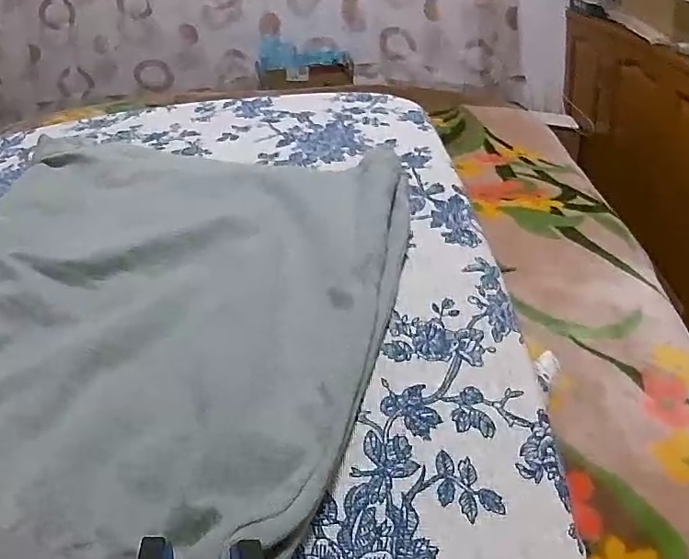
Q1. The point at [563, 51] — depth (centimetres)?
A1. 208.0 cm

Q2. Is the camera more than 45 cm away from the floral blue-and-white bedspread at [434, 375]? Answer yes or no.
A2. no

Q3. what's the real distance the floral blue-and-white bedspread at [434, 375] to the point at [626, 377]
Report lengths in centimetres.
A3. 47.1 cm

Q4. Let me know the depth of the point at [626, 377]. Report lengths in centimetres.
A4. 57.2 cm

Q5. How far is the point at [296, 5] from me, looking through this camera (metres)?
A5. 1.995 m

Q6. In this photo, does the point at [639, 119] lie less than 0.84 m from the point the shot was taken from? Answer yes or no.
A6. no

